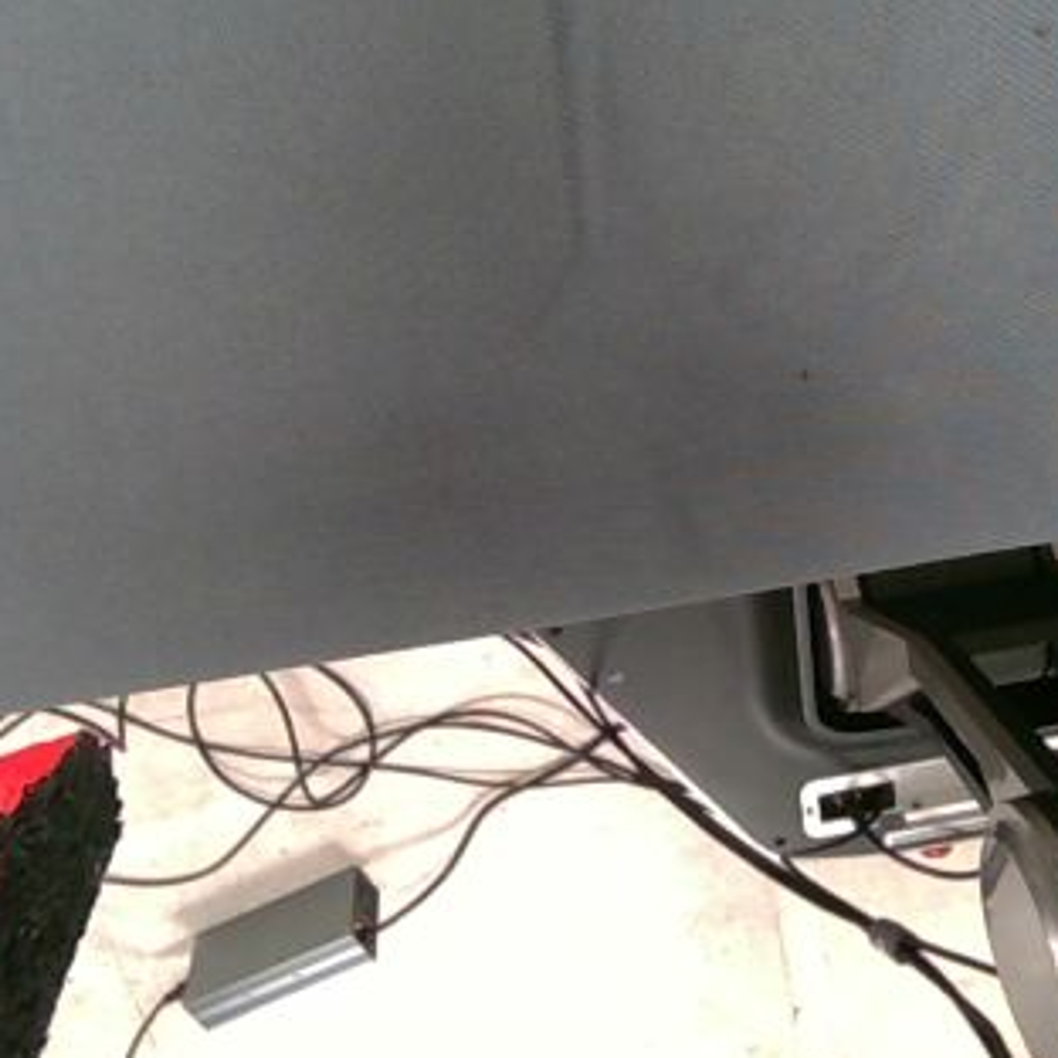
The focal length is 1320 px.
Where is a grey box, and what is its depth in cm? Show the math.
Pixel: (310, 934)
Edge pixels: (188, 987), (375, 907)
Apparent span = √((375 - 188)² + (987 - 907)²) = 203 px
Physical span ≈ 22.3 cm
Depth = focal length · physical span / apparent span = 1320 · 22.3 / 203 = 145.0 cm
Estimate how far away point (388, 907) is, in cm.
144.6
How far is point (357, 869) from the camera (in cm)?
141.5
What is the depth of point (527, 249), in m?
0.20
